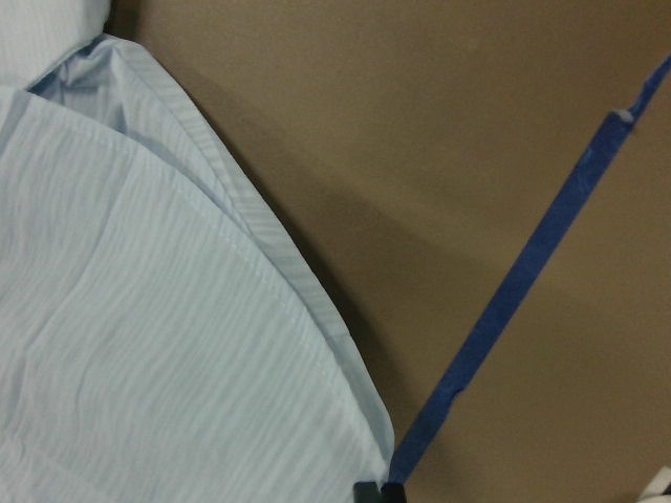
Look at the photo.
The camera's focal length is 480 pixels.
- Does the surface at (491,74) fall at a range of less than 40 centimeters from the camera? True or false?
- True
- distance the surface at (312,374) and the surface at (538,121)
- About 12.5 centimeters
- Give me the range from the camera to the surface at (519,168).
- About 18.3 centimeters
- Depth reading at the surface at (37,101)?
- About 22.0 centimeters
